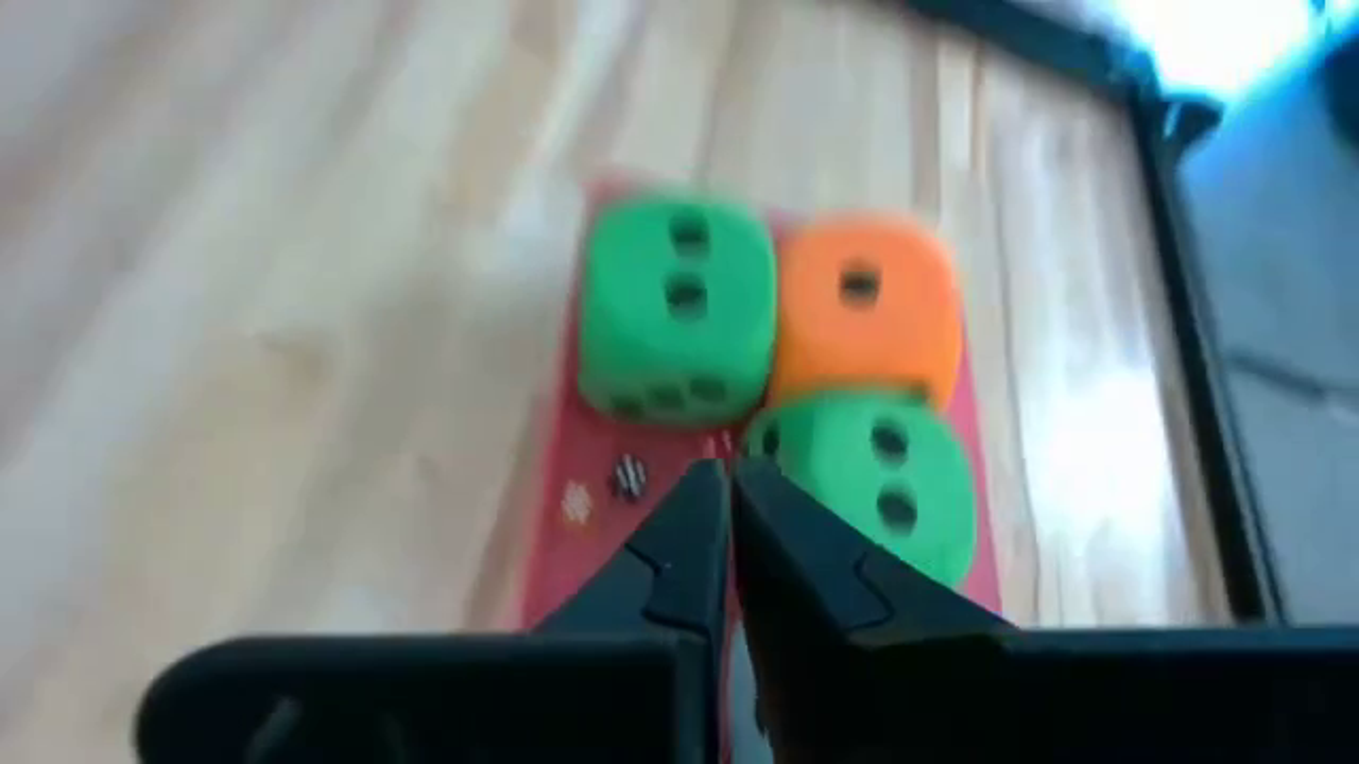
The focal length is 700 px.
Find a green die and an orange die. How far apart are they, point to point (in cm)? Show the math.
Green die: pixel (676, 283), depth ≈ 26.6 cm
Orange die: pixel (871, 308), depth ≈ 27.2 cm
Gap in the image plane ≈ 7.7 cm
Depth gap = 27.2 - 26.6 = 0.6 cm
Distance = sqrt(gap in the image plane^2 + depth gap^2) = sqrt(7.7^2 + 0.6^2) = 7.7 cm
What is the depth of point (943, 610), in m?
0.061
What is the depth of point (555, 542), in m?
0.293
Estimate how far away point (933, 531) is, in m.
0.254
